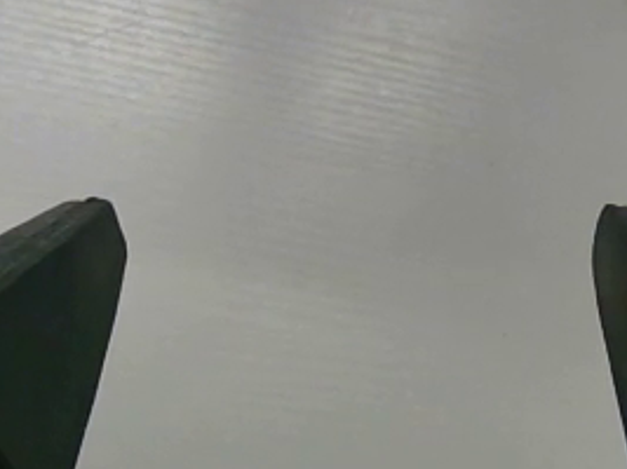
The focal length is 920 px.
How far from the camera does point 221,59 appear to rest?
0.269 m

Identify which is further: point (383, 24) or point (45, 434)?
point (383, 24)

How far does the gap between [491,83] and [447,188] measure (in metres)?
0.037

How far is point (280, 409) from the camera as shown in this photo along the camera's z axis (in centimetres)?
32.6

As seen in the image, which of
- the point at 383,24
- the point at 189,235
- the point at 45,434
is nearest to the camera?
the point at 45,434

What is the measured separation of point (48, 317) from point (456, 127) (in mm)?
176

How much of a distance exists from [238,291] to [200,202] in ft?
0.110

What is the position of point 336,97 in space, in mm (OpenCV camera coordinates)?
(7, -41, 274)

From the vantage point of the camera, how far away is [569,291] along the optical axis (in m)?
0.304

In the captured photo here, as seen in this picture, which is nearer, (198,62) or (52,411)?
(52,411)

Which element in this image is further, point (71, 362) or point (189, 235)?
point (189, 235)

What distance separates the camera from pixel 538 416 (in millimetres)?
327

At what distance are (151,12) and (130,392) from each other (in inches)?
5.20

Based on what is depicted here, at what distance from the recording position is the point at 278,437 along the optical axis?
0.332 m

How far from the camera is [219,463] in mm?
337

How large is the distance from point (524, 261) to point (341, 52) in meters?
0.092

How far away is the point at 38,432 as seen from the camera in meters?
0.125

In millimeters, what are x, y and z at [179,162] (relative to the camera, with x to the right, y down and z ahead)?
(-41, -22, 284)

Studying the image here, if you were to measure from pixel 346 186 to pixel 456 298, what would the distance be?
0.055 metres

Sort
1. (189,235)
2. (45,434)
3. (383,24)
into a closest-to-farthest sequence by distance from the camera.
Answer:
(45,434)
(383,24)
(189,235)

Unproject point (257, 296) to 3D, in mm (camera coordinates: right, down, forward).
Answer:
(-18, 19, 306)

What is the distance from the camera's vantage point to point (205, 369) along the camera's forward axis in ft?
1.047

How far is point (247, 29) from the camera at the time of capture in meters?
0.264
